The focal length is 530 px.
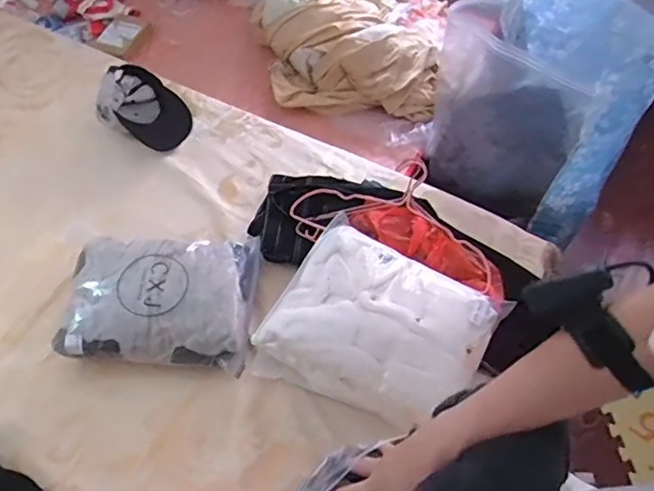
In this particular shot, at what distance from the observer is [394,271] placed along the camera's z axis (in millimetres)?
985

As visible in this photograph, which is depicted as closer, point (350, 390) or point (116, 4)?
point (350, 390)

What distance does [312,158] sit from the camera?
1.34m

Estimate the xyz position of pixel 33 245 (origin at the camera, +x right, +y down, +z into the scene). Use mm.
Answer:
(-690, -1, 1244)

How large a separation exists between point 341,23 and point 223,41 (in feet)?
1.31

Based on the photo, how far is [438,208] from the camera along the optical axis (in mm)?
1256

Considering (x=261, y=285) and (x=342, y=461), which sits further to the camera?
(x=261, y=285)

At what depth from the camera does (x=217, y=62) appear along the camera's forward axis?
1705 millimetres

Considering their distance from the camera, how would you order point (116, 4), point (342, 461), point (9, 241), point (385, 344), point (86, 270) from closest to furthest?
1. point (342, 461)
2. point (385, 344)
3. point (86, 270)
4. point (9, 241)
5. point (116, 4)

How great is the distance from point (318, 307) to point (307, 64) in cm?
90.4

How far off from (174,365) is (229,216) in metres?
0.38

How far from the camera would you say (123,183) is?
1.29m

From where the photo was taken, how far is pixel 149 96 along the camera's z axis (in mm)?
1368

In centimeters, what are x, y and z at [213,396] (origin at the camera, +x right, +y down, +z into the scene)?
(-21.7, 28.8, 101.4)

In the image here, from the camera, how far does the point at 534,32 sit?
5.185ft

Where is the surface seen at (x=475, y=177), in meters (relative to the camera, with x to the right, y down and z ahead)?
(0.400, -0.184, 1.452)

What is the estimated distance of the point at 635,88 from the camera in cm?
118.6

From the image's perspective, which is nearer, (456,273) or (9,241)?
(456,273)

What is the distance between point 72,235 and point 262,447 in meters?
0.69

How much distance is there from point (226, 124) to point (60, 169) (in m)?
0.42

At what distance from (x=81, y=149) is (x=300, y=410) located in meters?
0.85

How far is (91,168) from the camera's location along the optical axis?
1305 mm

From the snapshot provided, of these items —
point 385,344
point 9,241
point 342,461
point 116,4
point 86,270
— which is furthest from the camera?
point 116,4
